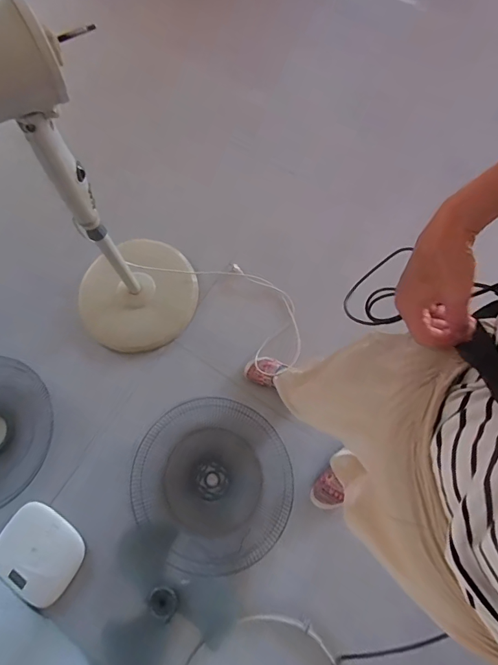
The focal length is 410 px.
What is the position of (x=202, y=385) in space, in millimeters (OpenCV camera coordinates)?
(-149, 160, 1281)

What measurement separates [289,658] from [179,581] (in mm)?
313

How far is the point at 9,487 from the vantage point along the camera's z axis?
3.894 ft

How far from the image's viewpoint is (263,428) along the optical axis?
123.0 centimetres

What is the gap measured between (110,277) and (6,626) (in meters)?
0.937

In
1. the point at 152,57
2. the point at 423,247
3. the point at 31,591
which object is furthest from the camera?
the point at 152,57

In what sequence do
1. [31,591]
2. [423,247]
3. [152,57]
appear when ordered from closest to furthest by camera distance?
[423,247]
[31,591]
[152,57]

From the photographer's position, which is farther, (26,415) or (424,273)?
(26,415)

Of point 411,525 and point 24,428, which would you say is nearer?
point 411,525

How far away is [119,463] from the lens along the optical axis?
48.13 inches

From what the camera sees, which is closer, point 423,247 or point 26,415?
point 423,247

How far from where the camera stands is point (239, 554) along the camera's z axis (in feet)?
3.744

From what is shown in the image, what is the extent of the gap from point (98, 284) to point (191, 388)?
0.437 metres

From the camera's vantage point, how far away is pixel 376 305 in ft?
2.221

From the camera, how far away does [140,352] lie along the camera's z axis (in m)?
1.304

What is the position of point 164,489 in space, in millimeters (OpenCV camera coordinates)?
(-240, 434, 1167)

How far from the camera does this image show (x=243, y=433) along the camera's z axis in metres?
1.233

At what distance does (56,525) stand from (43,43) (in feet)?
3.825

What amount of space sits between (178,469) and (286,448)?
1.037 feet

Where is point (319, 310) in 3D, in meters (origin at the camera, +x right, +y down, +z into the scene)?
(0.232, -0.077, 1.385)

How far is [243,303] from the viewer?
136.6 centimetres

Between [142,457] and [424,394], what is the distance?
957 millimetres

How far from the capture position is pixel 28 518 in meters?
1.160
